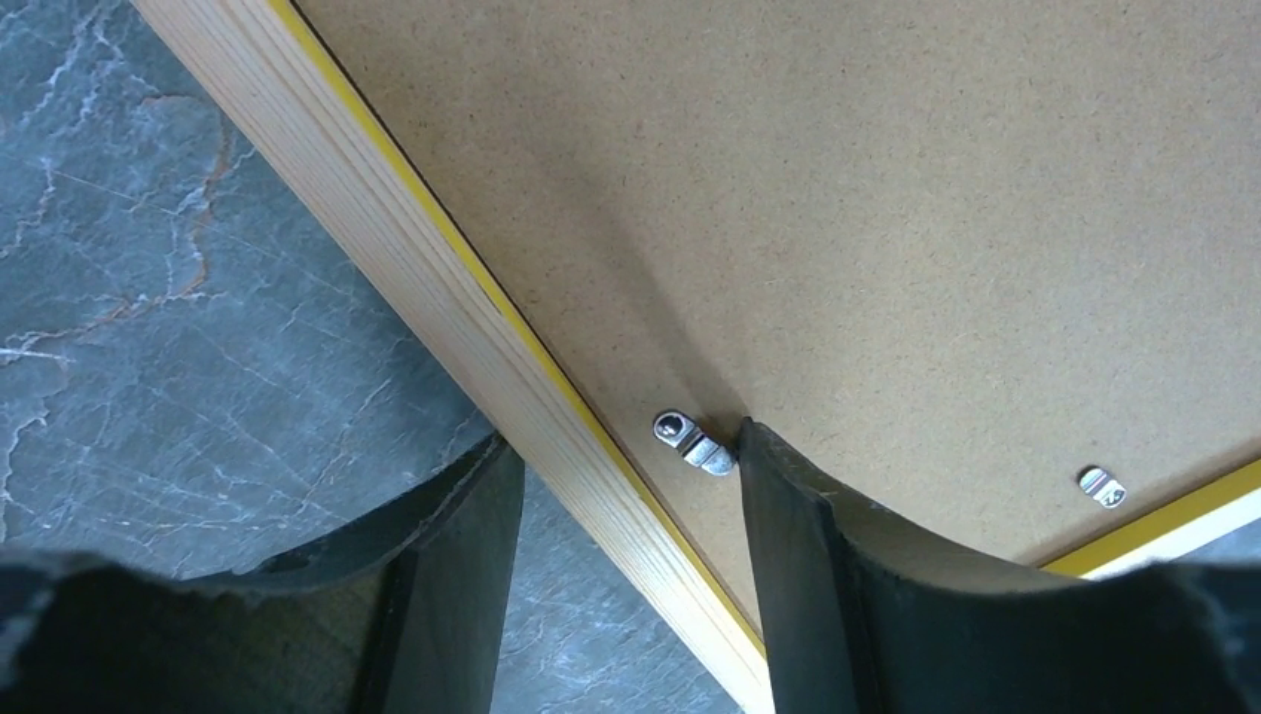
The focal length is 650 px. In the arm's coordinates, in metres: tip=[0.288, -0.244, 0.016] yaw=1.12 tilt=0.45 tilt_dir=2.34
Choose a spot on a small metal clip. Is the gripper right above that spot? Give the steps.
Small metal clip: pixel (675, 430)
Going straight down, the gripper lands at: (632, 437)
Offset right in the image ≈ 0.011 m
Offset up in the image ≈ 0.001 m
Image right, in the arm's axes = (cos(yaw), sin(yaw)) = (cos(1.12), sin(1.12)) = (0.436, 0.900)
Image up, in the arm's axes = (-sin(yaw), cos(yaw)) = (-0.900, 0.436)
Move = offset right × image right + offset up × image up = 0.011 × (0.436, 0.900) + 0.001 × (-0.900, 0.436) = (0.004, 0.010) m
Target = tip + move = (0.288, -0.244) + (0.004, 0.010) = (0.292, -0.234) m
Length of the move = √(0.004² + 0.010²) = 0.011 m
Lined up (within 0.02 m)? 0.011 < 0.02, so yes
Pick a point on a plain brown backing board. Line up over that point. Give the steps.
Plain brown backing board: pixel (864, 222)
Going straight down, the gripper lands at: (632, 437)
Offset right in the image ≈ 0.048 m
Offset up in the image ≈ 0.049 m
Image right, in the arm's axes = (cos(yaw), sin(yaw)) = (cos(1.12), sin(1.12)) = (0.436, 0.900)
Image up, in the arm's axes = (-sin(yaw), cos(yaw)) = (-0.900, 0.436)
Move = offset right × image right + offset up × image up = 0.048 × (0.436, 0.900) + 0.049 × (-0.900, 0.436) = (-0.023, 0.065) m
Target = tip + move = (0.288, -0.244) + (-0.023, 0.065) = (0.265, -0.179) m
Length of the move = √((-0.023)² + 0.065²) = 0.069 m
Lined up to begin with (within 0.02 m)? 0.069 ≥ 0.02, so no
